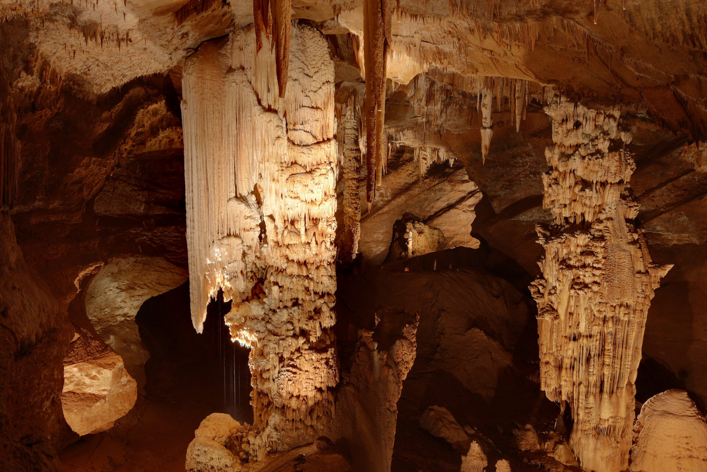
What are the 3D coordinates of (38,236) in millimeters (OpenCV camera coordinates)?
(-3396, 6, 7036)

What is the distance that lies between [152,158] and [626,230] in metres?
6.59

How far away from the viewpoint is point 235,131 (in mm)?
5937

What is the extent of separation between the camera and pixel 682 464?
21.7ft

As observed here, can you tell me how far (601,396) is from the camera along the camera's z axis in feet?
22.3

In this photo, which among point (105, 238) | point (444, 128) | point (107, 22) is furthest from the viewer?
point (444, 128)

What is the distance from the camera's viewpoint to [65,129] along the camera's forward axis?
711 cm

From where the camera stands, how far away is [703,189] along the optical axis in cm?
1003

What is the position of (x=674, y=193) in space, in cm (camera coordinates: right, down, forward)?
(489, -65, 1025)

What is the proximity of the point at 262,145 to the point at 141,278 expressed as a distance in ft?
15.0

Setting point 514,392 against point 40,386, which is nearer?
point 40,386

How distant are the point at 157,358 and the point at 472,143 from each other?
617 cm

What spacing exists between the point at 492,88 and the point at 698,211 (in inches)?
175

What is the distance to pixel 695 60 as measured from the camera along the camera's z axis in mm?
5884

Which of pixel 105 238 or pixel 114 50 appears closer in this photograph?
pixel 114 50

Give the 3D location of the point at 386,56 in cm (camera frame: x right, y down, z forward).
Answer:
(23, -123, 453)

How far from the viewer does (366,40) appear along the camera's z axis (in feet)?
14.5

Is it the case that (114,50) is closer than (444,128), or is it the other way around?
(114,50)

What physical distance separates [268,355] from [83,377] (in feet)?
11.3

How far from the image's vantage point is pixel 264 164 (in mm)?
5873

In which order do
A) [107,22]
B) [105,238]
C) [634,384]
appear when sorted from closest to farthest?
1. [107,22]
2. [634,384]
3. [105,238]

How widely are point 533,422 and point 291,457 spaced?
15.4 feet

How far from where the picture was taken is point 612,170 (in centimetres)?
676
